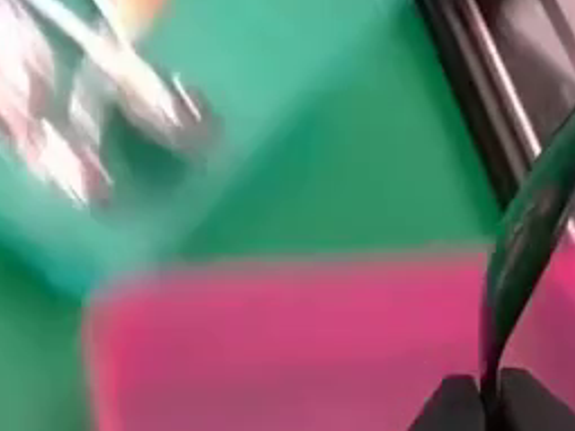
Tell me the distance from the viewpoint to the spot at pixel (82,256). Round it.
0.24m
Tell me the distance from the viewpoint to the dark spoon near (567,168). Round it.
0.10m
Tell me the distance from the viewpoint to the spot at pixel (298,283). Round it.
0.23m
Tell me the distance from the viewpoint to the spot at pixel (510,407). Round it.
0.09m
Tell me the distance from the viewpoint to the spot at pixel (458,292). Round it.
0.27m
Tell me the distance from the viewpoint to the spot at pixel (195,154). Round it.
0.31m
